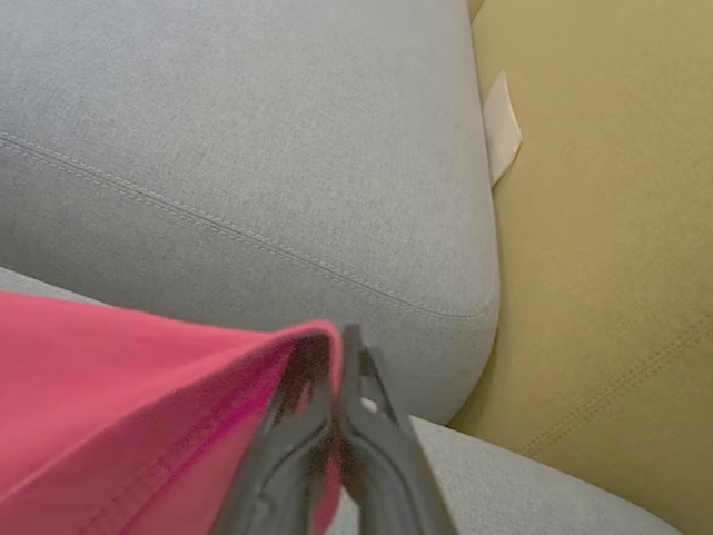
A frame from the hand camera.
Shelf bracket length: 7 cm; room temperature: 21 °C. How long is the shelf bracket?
7 cm

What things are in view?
A grey cushion, a mustard-yellow cushion with a pale tag, a grey seat, pink fabric and a dark gripper.

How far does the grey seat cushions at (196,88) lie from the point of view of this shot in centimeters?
Roughly 47.5 cm

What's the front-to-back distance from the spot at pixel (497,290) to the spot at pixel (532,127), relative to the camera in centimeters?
Roughly 18.9 cm

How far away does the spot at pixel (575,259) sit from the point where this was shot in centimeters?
Roughly 48.1 cm

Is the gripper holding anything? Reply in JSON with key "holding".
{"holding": true}

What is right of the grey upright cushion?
a mustard-yellow cushion

